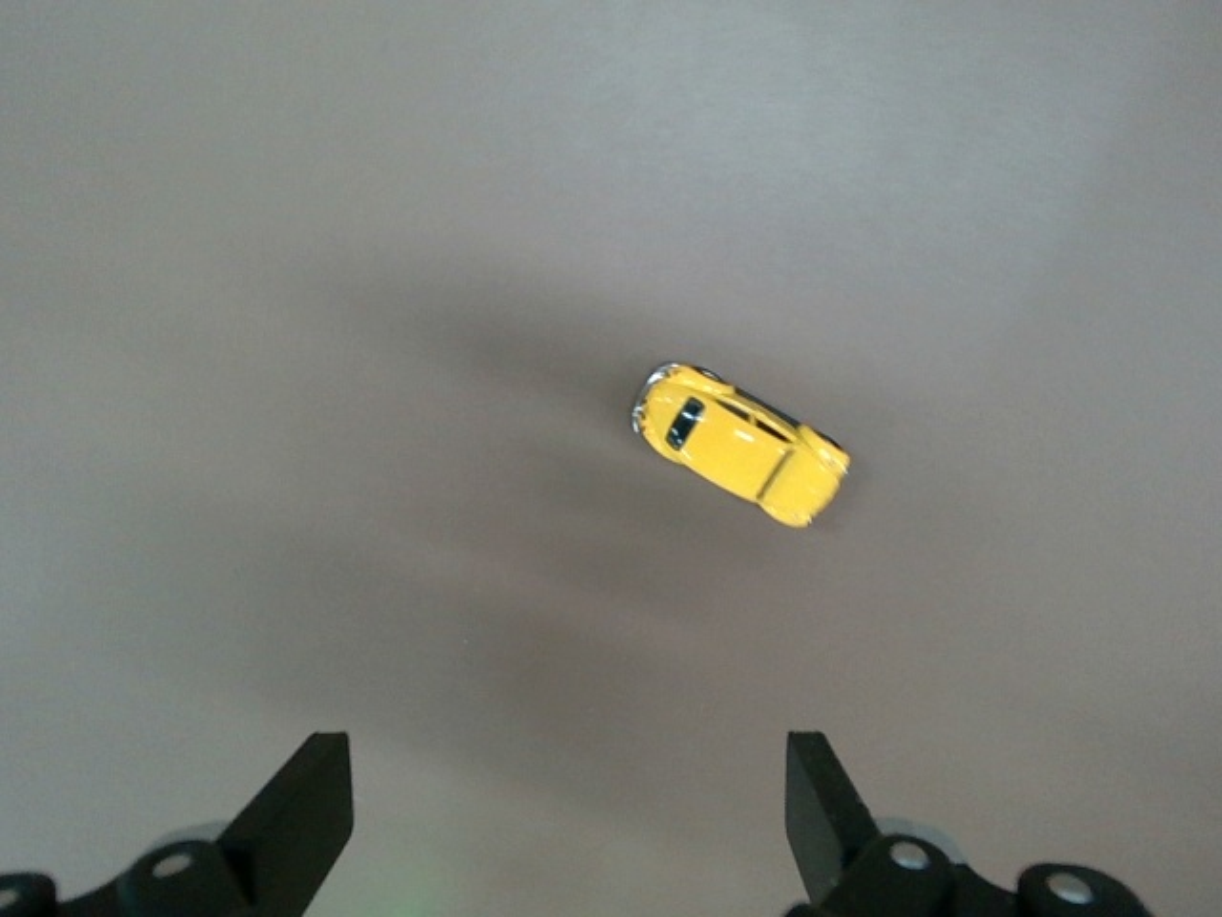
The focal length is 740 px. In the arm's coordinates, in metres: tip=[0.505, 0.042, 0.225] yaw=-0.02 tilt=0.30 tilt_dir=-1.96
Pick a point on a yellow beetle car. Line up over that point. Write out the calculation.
Yellow beetle car: pixel (707, 425)
Spot straight below the gripper: (643, 433)
Error right in the image ≈ 0.031 m
Error up in the image ≈ 0.009 m
Image right, in the arm's axes = (cos(yaw), sin(yaw)) = (cos(-0.02), sin(-0.02)) = (1.000, -0.020)
Image up, in the arm's axes = (-sin(yaw), cos(yaw)) = (0.020, 1.000)
Move = error right × image right + error up × image up = 0.031 × (1.000, -0.020) + 0.009 × (0.020, 1.000) = (0.031, 0.008) m
Target = tip + move = (0.505, 0.042) + (0.031, 0.008) = (0.536, 0.050) m
Distance to move = √(0.031² + 0.008²) = 0.032 m
Lined up to begin with (within 0.02 m)? 0.032 ≥ 0.02, so no
